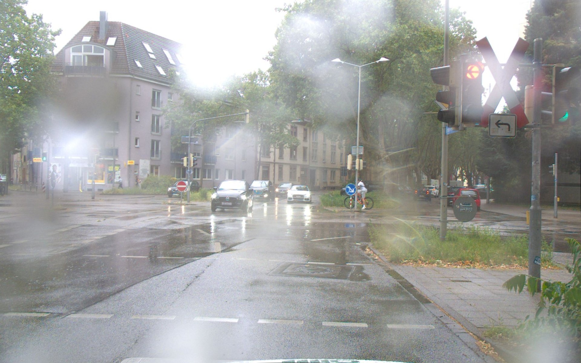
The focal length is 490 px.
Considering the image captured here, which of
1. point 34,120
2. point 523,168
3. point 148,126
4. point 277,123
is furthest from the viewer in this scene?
point 277,123

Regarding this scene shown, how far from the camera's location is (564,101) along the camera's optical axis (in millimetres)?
6840

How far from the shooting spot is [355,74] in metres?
36.9

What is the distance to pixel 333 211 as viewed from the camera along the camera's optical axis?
27.7m

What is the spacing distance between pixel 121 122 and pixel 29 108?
11.6 m

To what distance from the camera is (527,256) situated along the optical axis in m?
9.61

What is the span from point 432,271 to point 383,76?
28.1m

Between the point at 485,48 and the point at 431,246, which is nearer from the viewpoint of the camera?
the point at 485,48

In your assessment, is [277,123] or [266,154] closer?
[277,123]

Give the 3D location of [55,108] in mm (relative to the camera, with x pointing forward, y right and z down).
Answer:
(37029, -18192, -5094)

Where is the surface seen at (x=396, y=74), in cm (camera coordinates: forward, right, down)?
(3359, 700, -681)

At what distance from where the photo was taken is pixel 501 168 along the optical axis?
4146cm

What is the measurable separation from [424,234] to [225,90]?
150ft

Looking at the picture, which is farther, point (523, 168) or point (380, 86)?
point (523, 168)

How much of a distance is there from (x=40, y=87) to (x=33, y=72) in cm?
139

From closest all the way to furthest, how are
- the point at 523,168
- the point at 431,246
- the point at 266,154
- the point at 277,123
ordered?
the point at 431,246, the point at 523,168, the point at 277,123, the point at 266,154

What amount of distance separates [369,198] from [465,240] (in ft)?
61.9

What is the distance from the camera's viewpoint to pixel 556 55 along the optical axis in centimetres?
679

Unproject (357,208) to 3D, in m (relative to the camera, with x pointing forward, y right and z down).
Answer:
(29.80, 3.79, 1.72)

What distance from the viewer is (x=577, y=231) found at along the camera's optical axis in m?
6.69

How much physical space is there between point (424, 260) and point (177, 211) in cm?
2258

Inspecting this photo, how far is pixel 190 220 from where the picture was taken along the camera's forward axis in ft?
98.0

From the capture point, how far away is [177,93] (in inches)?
2183
